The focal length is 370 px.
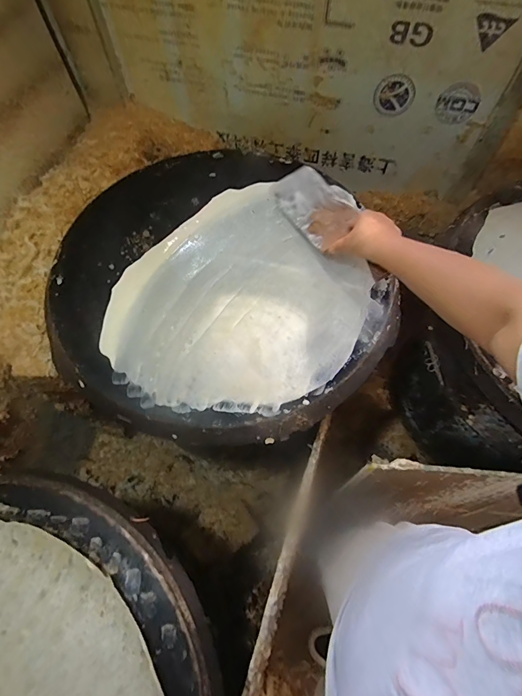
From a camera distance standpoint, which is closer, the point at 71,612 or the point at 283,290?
the point at 71,612

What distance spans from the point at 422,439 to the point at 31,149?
45.40 inches

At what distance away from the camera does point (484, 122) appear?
87.0 centimetres

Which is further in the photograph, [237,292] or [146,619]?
[237,292]

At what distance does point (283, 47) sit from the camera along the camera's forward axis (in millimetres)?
796

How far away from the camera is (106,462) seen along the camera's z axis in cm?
114.0

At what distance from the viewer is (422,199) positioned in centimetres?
104.8

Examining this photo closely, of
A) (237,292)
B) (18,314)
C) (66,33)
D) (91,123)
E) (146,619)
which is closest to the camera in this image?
(146,619)

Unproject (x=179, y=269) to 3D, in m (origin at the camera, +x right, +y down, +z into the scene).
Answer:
(-0.143, -0.138, 0.650)

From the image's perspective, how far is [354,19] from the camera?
2.392ft

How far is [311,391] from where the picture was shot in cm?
57.6

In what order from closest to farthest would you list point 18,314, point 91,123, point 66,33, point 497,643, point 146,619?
point 497,643 → point 146,619 → point 18,314 → point 66,33 → point 91,123

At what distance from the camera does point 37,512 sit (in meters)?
0.499

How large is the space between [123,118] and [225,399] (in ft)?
2.542

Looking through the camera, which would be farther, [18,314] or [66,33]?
[66,33]

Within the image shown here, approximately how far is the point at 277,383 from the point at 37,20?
90.1cm

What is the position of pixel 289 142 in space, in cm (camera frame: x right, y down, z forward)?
(7.5, -55.0, 98.7)

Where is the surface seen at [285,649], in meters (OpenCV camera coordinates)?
(0.065, 0.793, 0.972)

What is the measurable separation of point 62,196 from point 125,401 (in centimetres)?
55.5

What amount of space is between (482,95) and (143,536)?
1.108 m

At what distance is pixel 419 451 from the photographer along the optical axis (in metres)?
0.987

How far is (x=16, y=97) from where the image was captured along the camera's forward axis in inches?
29.81

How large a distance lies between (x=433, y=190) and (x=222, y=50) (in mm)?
643
